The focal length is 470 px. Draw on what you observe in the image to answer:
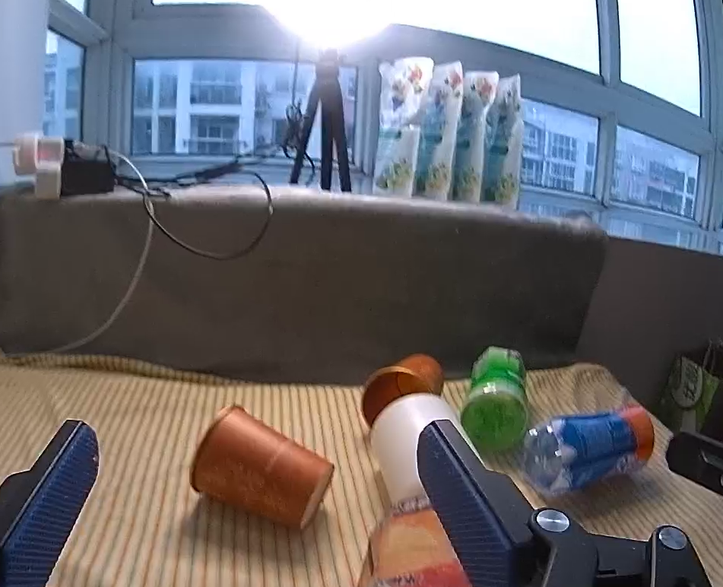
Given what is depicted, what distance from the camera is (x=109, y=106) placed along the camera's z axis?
102.7 centimetres

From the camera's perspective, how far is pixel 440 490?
0.101m

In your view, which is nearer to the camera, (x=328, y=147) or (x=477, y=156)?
(x=328, y=147)

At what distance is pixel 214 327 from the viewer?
505 mm

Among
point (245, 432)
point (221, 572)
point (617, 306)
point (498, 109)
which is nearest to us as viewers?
point (221, 572)

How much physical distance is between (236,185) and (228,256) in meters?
0.094

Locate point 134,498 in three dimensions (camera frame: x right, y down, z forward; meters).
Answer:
(-0.161, 0.153, 0.291)

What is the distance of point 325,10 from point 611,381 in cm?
61.4

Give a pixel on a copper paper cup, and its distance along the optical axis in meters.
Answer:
(260, 467), 0.285 meters

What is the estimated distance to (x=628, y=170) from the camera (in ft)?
4.931

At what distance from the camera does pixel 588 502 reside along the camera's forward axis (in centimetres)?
34.2

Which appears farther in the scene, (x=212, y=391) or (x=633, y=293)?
(x=633, y=293)

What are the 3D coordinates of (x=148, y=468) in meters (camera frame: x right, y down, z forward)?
(-0.164, 0.141, 0.327)

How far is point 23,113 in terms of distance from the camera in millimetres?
565

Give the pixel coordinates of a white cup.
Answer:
(408, 440)

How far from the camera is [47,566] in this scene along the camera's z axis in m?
0.065

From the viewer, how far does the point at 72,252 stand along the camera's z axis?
0.449 meters

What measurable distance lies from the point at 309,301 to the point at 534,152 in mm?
1213

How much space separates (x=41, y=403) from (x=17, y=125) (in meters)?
0.477
